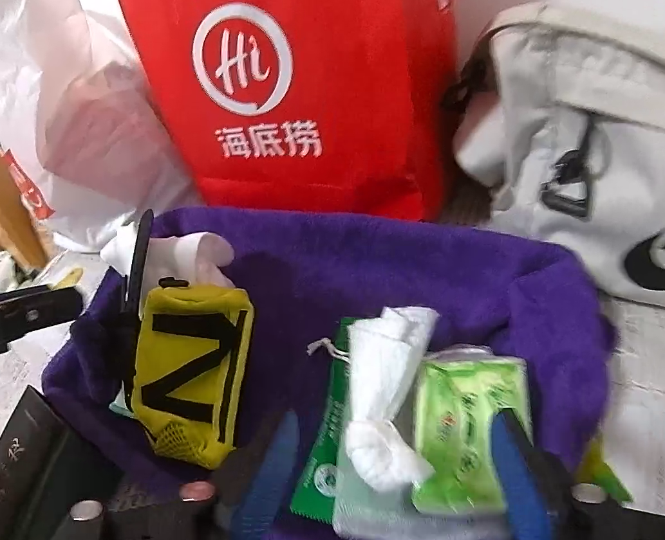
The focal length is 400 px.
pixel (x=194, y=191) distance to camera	38.9 cm
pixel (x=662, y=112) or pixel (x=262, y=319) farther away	Pixel (x=262, y=319)
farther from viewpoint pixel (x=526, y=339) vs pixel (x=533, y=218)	Pixel (x=533, y=218)
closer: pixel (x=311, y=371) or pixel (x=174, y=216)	Pixel (x=311, y=371)
